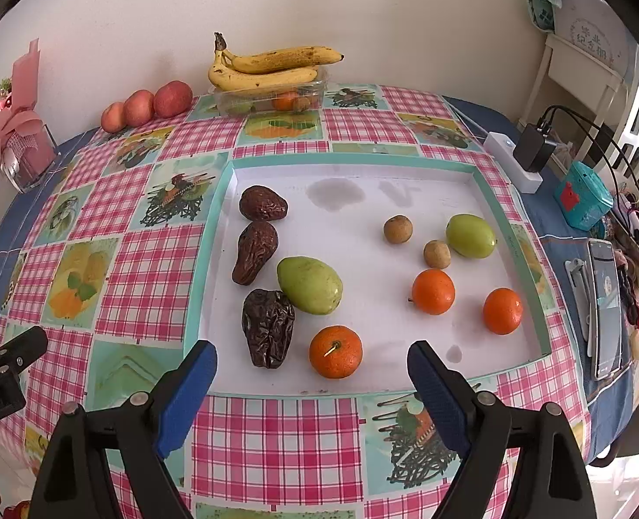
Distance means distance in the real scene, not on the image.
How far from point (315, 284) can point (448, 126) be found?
38.1 cm

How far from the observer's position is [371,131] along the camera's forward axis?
12.99 inches

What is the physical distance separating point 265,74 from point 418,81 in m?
0.31

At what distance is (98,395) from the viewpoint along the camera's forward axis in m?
0.15

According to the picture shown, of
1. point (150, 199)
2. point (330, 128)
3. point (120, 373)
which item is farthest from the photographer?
point (330, 128)

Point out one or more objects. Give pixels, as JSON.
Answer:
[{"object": "phone", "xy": [606, 302]}]

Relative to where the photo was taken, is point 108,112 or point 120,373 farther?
point 108,112

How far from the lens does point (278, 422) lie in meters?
0.16

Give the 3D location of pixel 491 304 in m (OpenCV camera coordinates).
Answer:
(0.140, 0.035, 0.181)

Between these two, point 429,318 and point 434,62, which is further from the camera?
point 434,62

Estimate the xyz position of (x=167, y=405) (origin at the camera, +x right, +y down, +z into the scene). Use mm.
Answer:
(-45, 43, 61)

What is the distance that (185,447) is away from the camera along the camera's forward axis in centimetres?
14.0

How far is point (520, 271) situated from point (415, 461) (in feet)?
0.62

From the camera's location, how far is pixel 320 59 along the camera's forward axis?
12.96 inches

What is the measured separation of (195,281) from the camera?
7.27 inches

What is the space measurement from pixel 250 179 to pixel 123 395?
251mm

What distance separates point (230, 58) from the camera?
320mm

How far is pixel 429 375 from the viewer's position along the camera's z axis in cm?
8.4
